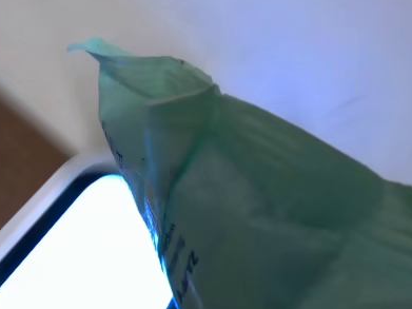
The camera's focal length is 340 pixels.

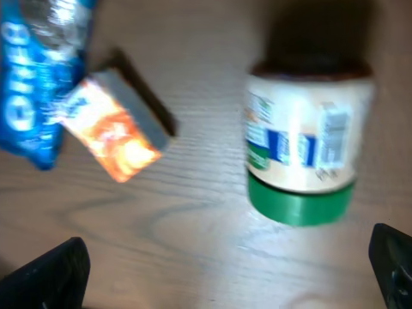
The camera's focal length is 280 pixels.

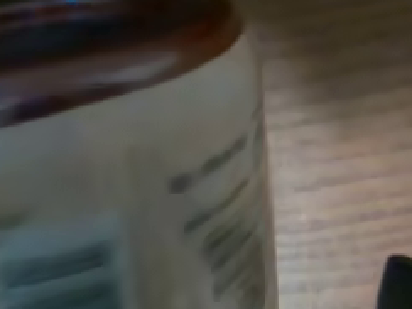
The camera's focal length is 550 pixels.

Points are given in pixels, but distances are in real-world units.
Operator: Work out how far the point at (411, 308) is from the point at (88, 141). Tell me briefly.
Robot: It comes to 5.6 cm.
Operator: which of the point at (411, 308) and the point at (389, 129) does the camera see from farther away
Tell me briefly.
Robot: Probably the point at (389, 129).
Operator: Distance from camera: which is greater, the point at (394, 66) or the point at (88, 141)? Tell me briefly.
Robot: It would be the point at (394, 66).
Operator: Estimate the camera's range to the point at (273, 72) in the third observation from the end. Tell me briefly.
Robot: That's 14.8 cm.
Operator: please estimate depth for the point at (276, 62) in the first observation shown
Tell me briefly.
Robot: About 14.5 cm.
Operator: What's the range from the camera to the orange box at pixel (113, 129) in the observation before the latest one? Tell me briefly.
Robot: Estimated at 20.2 cm.
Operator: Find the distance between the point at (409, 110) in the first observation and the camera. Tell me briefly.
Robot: 13.3 cm or so.
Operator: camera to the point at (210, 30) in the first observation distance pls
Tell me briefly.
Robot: Estimated at 14.8 cm.
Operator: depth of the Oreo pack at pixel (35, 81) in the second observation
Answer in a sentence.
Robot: The Oreo pack at pixel (35, 81) in the second observation sits about 21.5 cm away.
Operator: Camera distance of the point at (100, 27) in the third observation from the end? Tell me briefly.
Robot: About 16.9 cm from the camera.
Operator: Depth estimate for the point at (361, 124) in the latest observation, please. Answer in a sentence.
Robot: The camera is 13.0 cm from the point at (361, 124) in the latest observation.
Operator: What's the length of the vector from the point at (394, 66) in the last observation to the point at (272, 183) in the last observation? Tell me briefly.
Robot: Estimated: 3.6 cm.
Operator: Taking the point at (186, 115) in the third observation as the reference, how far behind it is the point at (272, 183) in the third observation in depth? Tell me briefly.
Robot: My estimate is 5.9 cm.
